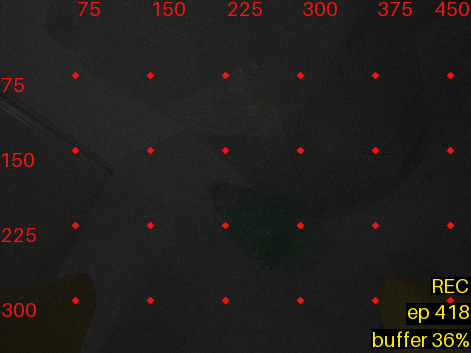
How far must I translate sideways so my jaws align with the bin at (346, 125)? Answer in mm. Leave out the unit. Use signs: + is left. -81
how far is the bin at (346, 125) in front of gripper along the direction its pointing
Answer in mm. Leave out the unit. 144
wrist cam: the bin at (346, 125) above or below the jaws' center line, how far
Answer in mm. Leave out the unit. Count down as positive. -18
